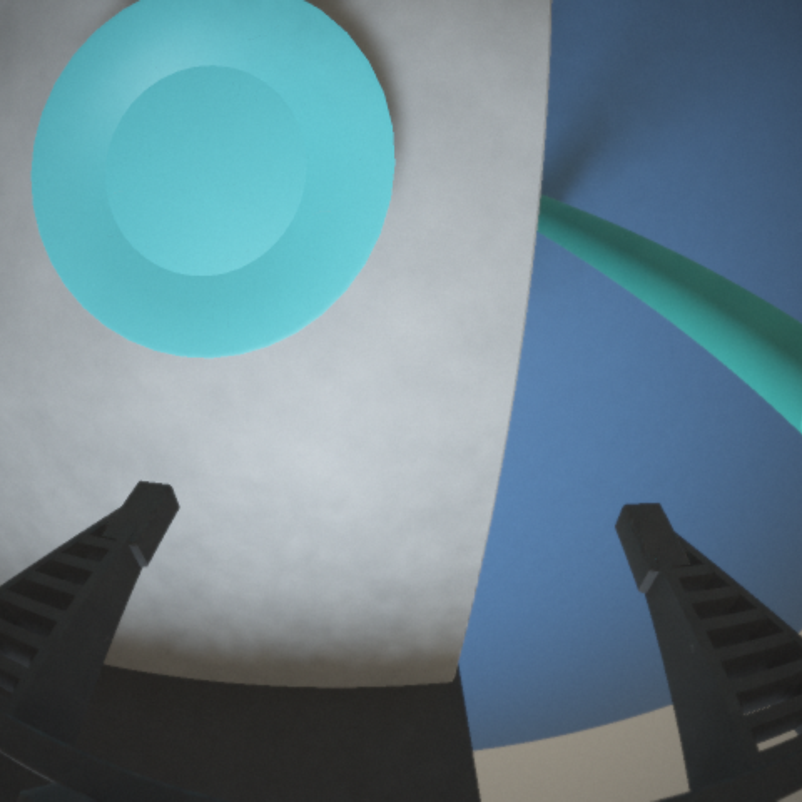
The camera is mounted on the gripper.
range to point (x=64, y=358) from gripper tips: 27.9 centimeters.
tip-to-plate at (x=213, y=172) offset: Left by 10.2 centimeters, up by 6.4 centimeters, forward by 16.1 centimeters.
estimated depth of point (x=191, y=116): 18.4 centimeters.
Euclidean distance to point (x=428, y=433) from fingertips: 21.1 centimeters.
